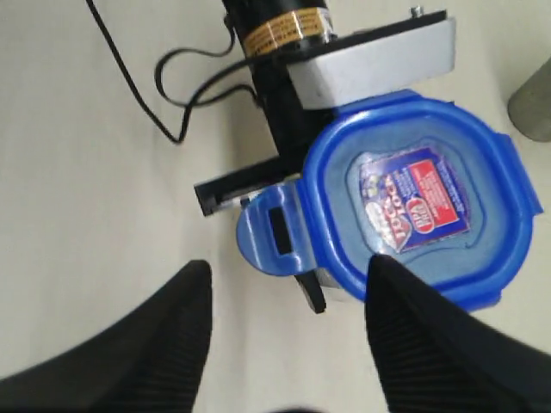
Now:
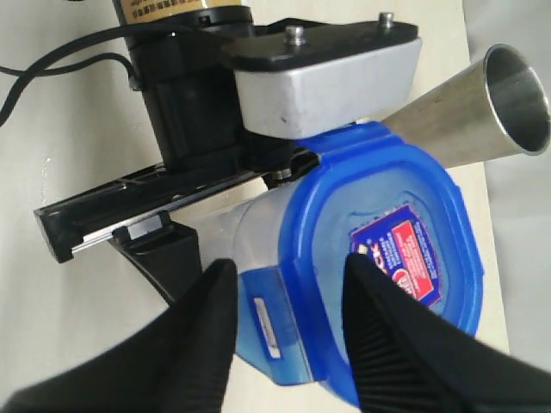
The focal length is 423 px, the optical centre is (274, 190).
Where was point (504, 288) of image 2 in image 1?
out of view
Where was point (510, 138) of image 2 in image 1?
out of view
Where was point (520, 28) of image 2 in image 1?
out of view
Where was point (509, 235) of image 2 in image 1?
out of view
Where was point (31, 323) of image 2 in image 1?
[214, 280]
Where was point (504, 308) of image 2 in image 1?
out of view
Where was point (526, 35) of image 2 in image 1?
out of view
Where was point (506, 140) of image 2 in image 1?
out of view
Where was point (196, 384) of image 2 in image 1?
on the gripper
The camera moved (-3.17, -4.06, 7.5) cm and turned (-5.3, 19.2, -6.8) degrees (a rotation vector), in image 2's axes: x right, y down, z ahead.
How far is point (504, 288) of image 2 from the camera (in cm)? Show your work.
In image 1: out of view, so can't triangulate
Estimated depth ≈ 42.6 cm
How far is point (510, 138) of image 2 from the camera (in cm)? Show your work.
In image 1: out of view, so can't triangulate
Estimated depth ≈ 30.6 cm
